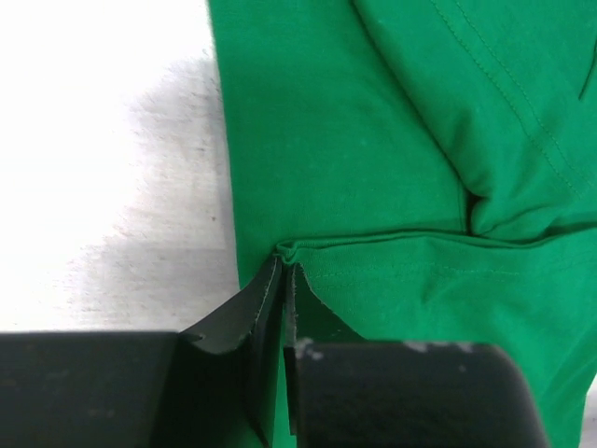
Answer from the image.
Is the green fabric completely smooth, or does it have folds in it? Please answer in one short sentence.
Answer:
The green fabric has folds in it.
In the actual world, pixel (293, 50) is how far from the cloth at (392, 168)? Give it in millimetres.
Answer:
63
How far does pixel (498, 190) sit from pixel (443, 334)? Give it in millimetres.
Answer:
79
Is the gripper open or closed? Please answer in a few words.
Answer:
Closed, with its fingertips together.
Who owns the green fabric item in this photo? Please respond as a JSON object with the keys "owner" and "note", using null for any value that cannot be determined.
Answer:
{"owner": null, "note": "The owner of the green fabric item cannot be determined from the photo."}
